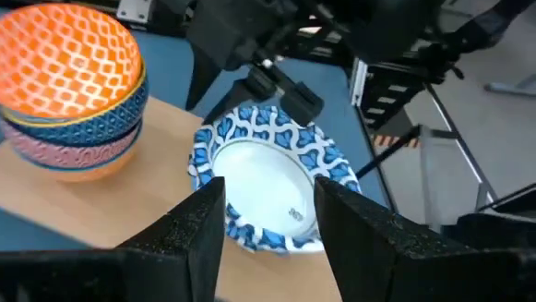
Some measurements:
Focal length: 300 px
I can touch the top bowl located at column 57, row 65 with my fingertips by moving 0.156 meters left, 0.030 meters up and 0.141 meters forward.
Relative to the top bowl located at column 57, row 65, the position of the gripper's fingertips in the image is lower.
